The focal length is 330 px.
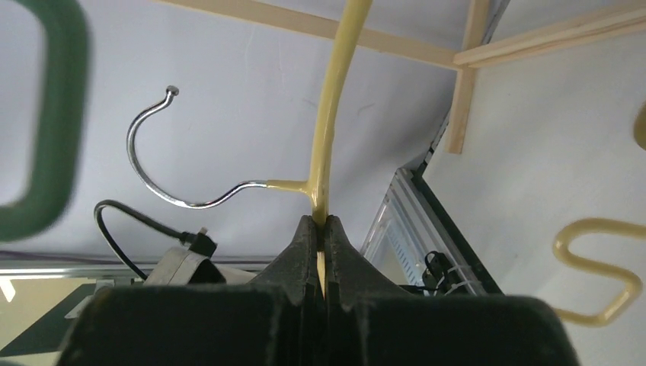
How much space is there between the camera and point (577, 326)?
327mm

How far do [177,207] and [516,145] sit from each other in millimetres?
589

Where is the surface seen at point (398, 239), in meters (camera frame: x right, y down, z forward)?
(0.145, 0.112, 0.653)

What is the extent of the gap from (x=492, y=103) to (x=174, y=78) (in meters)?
0.463

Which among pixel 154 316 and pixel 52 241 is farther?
pixel 52 241

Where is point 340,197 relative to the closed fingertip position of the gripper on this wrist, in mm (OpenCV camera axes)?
(32, 13, 563)

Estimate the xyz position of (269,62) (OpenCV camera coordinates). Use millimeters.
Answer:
(-87, -186, 506)

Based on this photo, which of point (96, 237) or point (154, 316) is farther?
point (96, 237)

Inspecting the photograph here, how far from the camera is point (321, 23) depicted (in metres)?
0.415

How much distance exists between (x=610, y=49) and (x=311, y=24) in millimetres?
317

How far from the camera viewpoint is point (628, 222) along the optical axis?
0.292 metres

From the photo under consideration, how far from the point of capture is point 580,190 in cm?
33.3

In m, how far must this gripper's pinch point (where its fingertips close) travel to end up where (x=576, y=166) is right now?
0.326

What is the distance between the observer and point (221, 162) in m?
0.600

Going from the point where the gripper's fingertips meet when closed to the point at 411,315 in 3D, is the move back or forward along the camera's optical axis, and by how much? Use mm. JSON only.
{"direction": "back", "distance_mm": 118}

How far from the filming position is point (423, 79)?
571 millimetres

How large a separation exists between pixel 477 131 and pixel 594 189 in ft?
0.597

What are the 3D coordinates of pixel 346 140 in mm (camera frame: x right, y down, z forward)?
(38, -80, 623)

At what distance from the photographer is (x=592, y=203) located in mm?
322

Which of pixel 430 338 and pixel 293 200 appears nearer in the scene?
pixel 430 338

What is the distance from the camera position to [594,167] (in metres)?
0.322

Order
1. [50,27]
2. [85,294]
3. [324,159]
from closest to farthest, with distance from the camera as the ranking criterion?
[324,159] → [50,27] → [85,294]

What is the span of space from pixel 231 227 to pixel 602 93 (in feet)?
2.089

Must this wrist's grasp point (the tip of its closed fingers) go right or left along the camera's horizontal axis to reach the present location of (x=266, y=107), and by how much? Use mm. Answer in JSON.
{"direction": "left", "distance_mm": 98}

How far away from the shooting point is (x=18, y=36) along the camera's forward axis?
0.421 metres

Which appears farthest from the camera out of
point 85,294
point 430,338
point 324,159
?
point 85,294

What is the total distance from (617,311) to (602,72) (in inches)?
8.93
